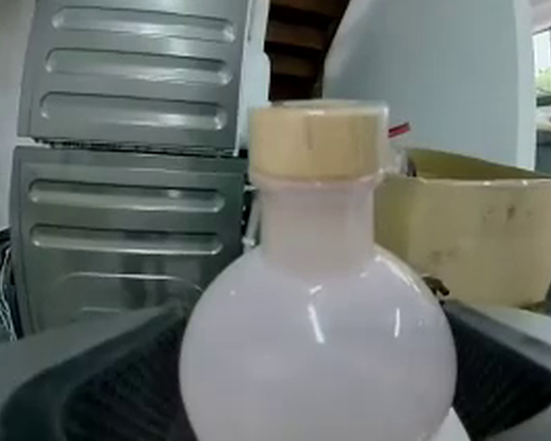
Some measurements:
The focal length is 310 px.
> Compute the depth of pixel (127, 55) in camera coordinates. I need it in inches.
About 22.1 in.
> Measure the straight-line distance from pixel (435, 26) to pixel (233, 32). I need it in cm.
About 97.6 cm.
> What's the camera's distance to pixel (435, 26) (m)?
About 1.040 m.
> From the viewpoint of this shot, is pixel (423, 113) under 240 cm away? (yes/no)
Yes.
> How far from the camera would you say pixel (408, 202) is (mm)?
About 466 mm.
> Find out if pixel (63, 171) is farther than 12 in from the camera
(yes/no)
Yes.
